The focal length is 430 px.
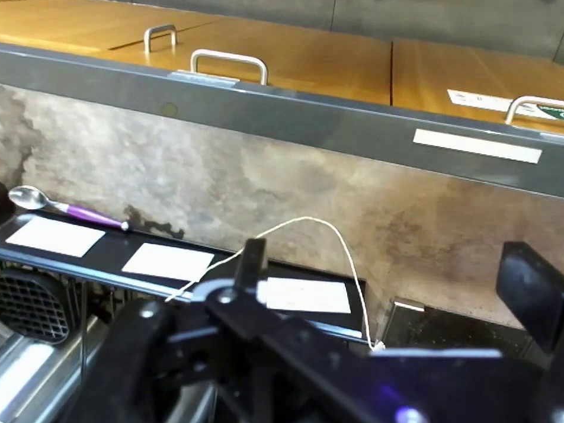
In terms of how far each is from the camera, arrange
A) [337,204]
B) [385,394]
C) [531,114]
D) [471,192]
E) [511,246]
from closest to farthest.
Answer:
[385,394], [511,246], [471,192], [337,204], [531,114]

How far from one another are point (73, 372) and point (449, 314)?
0.50 meters

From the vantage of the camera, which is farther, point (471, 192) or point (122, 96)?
point (122, 96)

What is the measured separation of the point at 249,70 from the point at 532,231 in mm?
401

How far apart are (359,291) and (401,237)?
83 mm

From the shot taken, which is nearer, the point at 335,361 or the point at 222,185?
the point at 335,361

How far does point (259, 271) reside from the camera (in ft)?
0.43

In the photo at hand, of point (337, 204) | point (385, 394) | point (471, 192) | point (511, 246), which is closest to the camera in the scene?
point (385, 394)

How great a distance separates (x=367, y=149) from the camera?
468mm

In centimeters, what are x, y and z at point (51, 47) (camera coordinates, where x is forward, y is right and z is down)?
(61.5, -31.4, -22.4)

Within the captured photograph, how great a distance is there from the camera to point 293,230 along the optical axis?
1.751 feet

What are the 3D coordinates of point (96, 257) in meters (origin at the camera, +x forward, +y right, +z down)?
(0.534, -0.221, 0.055)

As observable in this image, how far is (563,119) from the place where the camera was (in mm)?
539

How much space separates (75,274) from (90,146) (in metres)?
0.16

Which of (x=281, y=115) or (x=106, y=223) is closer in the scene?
(x=281, y=115)

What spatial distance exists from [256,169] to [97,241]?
227 millimetres

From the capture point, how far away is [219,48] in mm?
747

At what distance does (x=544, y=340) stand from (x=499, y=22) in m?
1.17

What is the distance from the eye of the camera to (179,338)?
10.9cm

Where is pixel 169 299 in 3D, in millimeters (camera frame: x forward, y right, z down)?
(483, -123, 96)

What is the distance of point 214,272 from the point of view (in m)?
0.53

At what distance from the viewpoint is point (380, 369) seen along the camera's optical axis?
8.0 cm

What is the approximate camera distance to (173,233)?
577 mm
